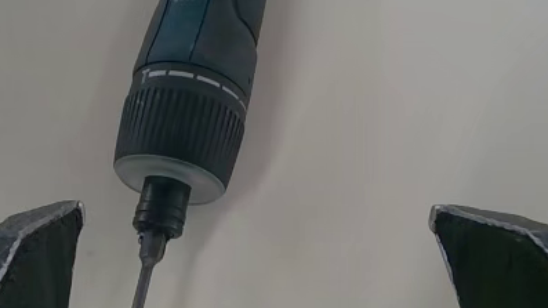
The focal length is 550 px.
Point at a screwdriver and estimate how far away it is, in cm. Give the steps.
Position in the image: (181, 127)
Edges: (120, 123), (239, 147)
Size in the image = sqrt((239 - 120)**2 + (147 - 123)**2) = 121 px
Actual size ~ 3.5 cm
Depth = focal length * actual size / size in the image = 550 * 3.5 / 121 = 15.9 cm
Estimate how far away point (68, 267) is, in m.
0.094
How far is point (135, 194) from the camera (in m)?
0.166
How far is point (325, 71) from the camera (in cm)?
19.4
